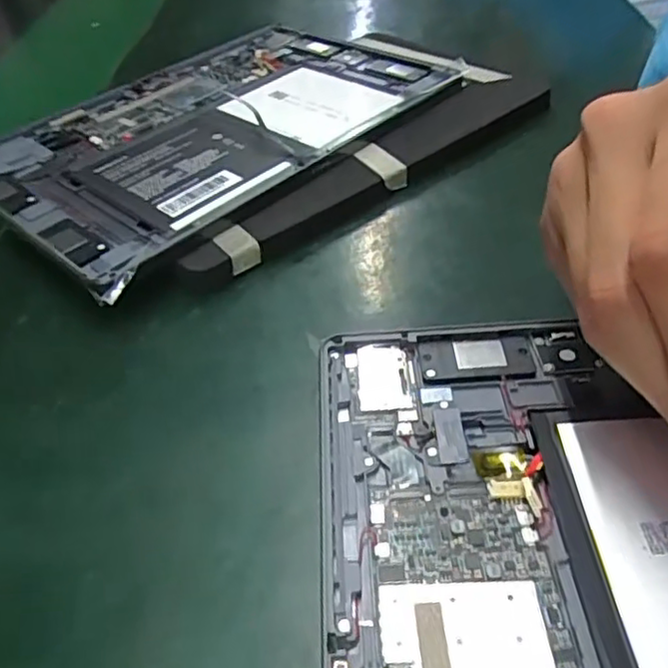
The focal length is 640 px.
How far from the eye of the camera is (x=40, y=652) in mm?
171

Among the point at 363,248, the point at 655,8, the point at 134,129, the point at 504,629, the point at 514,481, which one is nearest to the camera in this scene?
the point at 504,629

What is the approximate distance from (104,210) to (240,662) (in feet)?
0.71

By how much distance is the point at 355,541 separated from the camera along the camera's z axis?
0.574 feet

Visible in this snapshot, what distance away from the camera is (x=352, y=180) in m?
0.32

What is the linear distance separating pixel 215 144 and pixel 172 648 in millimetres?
255

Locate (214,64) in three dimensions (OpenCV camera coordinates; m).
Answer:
(-0.081, -0.182, 0.430)

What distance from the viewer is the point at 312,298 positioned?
27.5cm

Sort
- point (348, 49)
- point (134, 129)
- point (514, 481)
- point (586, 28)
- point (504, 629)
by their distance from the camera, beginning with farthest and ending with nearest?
1. point (586, 28)
2. point (348, 49)
3. point (134, 129)
4. point (514, 481)
5. point (504, 629)

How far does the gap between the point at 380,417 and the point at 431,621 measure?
65 mm

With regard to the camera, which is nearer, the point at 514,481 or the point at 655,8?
the point at 514,481

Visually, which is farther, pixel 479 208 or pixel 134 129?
pixel 134 129

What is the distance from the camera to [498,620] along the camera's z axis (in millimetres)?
157

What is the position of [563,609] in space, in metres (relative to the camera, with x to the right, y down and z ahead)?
(0.056, 0.067, 0.159)

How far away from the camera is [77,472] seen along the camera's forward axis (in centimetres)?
21.7

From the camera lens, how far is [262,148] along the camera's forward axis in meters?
0.34

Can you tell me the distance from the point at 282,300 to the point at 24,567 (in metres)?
0.14

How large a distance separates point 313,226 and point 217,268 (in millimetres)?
52

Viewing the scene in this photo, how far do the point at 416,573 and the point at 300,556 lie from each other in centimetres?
3.7

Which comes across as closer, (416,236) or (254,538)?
(254,538)

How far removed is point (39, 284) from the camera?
28.9cm

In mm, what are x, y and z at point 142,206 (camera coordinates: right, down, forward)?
(-91, -61, 304)

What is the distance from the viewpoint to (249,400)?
0.776 feet
